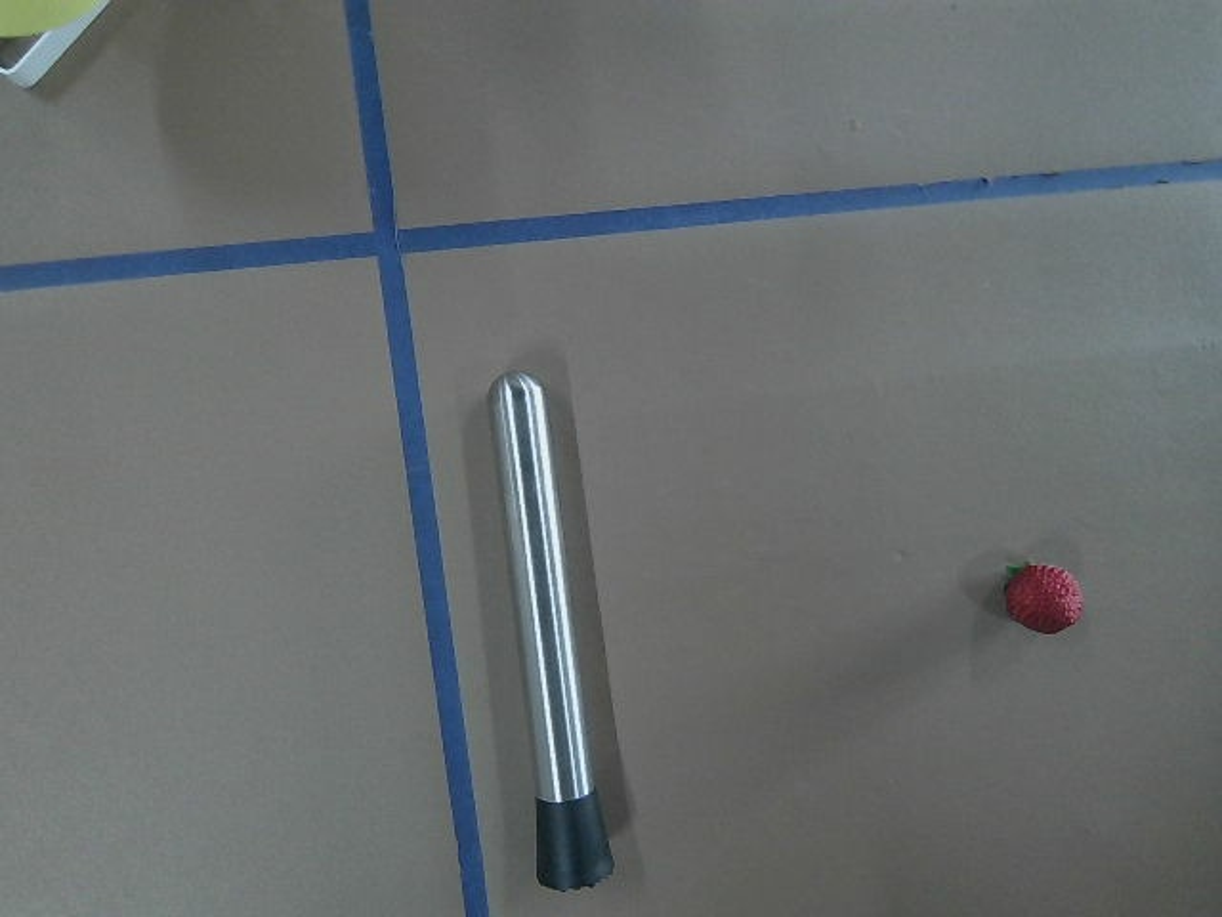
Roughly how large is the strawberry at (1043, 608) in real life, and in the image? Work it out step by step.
Physical size ≈ 2.9 cm
Edge pixels: (1043, 566), (1043, 633)
Size in the image = 633 - 566 = 67 px
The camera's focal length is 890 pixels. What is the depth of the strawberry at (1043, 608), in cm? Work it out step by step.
Distance from the camera = focal length × physical size / size in the image = 890 × 2.9 / 67 = 38.5 cm
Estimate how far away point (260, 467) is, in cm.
35.7
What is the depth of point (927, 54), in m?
0.40
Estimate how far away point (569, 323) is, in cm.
37.4
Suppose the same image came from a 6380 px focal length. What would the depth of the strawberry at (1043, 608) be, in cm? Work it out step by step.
Distance from the camera = focal length × physical size / size in the image = 6380 × 2.9 / 67 = 276.1 cm
